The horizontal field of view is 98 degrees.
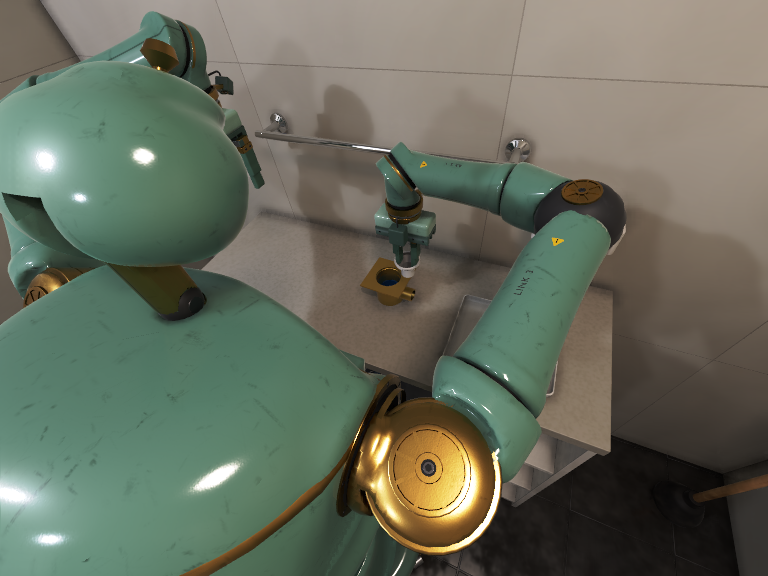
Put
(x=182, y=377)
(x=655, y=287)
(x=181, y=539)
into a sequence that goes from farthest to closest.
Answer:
(x=655, y=287), (x=182, y=377), (x=181, y=539)

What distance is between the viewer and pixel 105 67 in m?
0.198

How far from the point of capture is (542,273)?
31.7 centimetres

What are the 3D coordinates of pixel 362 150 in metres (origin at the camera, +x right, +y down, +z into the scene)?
(-0.045, -0.291, 0.700)

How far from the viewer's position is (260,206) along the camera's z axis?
3.669 feet

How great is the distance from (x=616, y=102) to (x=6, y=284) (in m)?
1.520

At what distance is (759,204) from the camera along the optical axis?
55.2 cm

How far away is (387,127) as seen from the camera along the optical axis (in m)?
0.722

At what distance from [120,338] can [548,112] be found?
683mm

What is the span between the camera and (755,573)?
3.129ft

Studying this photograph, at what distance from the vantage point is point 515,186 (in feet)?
1.331

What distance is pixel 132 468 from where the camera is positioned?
0.191 metres

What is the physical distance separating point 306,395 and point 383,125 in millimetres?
651

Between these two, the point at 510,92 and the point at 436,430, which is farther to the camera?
the point at 510,92

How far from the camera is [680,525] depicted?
3.525ft

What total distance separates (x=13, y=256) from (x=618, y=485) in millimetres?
1668

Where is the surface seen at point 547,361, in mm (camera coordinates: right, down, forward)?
(140, 63, 285)

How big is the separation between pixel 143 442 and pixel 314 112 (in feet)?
2.483

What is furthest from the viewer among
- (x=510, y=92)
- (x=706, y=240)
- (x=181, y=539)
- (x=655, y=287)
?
(x=655, y=287)

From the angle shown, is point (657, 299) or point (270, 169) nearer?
point (657, 299)

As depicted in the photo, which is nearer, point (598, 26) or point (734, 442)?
point (598, 26)

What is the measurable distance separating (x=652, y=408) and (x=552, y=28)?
1.130 m

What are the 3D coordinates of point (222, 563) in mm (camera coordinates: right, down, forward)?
(-94, 160, 192)
